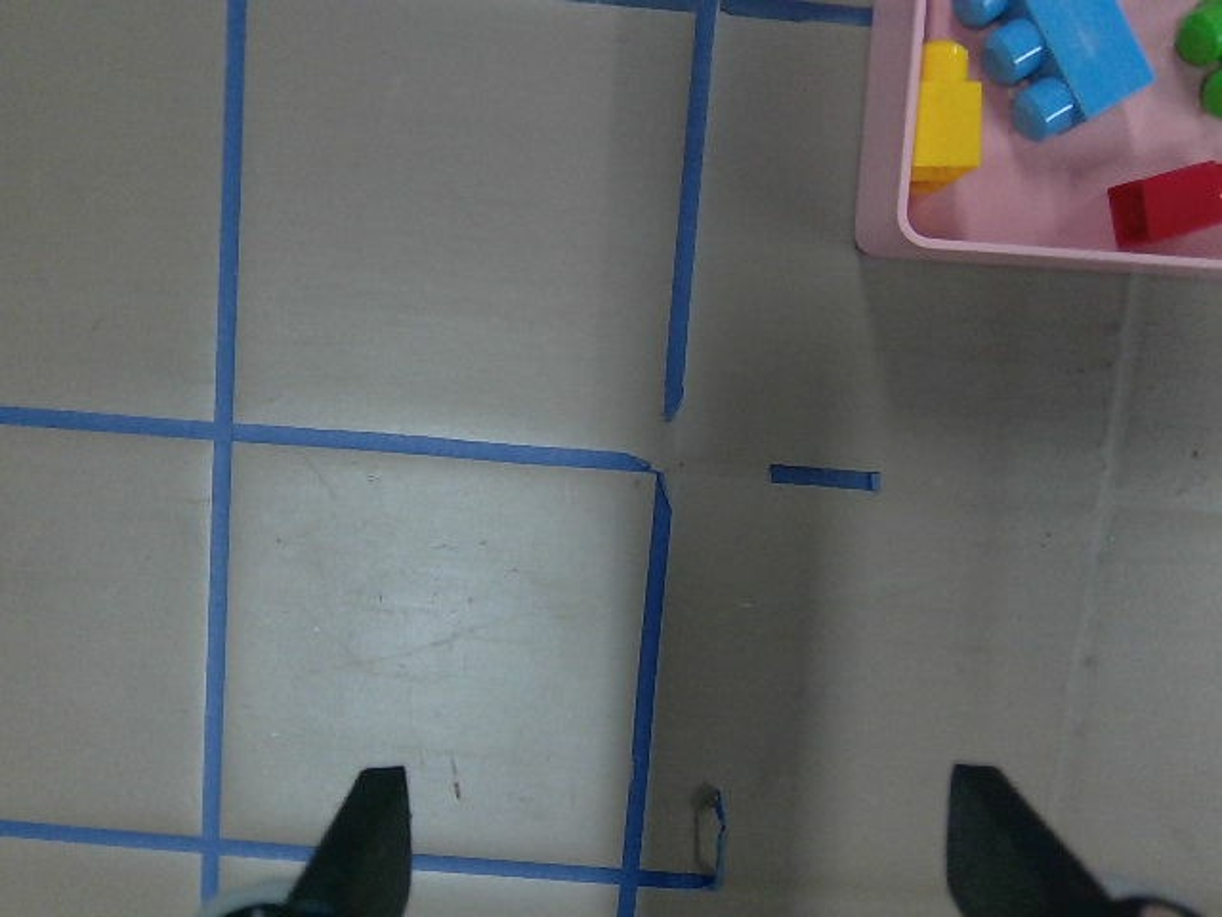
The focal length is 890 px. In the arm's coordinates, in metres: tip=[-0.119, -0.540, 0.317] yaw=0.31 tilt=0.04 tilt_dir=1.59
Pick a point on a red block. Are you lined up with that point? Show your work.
Red block: pixel (1156, 209)
Going straight down, the gripper lands at: (636, 526)
Error right in the picture ≈ 0.256 m
Error up in the picture ≈ 0.155 m
Picture right, in the arm's axes = (cos(yaw), sin(yaw)) = (cos(0.31), sin(0.31)) = (0.952, 0.305)
Picture up, in the arm's axes = (-sin(yaw), cos(yaw)) = (-0.305, 0.952)
Move = error right × picture right + error up × picture up = 0.256 × (0.952, 0.305) + 0.155 × (-0.305, 0.952) = (0.196, 0.226) m
Target = tip + move = (-0.119, -0.540) + (0.196, 0.226) = (0.077, -0.314) m
Distance to move = √(0.196² + 0.226²) = 0.299 m
Lined up (within 0.02 m)? 0.299 ≥ 0.02, so no
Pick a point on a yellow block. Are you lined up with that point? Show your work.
Yellow block: pixel (948, 144)
Going straight down, the gripper lands at: (636, 526)
Error right in the picture ≈ 0.141 m
Error up in the picture ≈ 0.179 m
Picture right, in the arm's axes = (cos(yaw), sin(yaw)) = (cos(0.31), sin(0.31)) = (0.952, 0.305)
Picture up, in the arm's axes = (-sin(yaw), cos(yaw)) = (-0.305, 0.952)
Move = error right × picture right + error up × picture up = 0.141 × (0.952, 0.305) + 0.179 × (-0.305, 0.952) = (0.080, 0.213) m
Target = tip + move = (-0.119, -0.540) + (0.080, 0.213) = (-0.039, -0.327) m
Distance to move = √(0.080² + 0.213²) = 0.228 m
Lined up (within 0.02 m)? 0.228 ≥ 0.02, so no
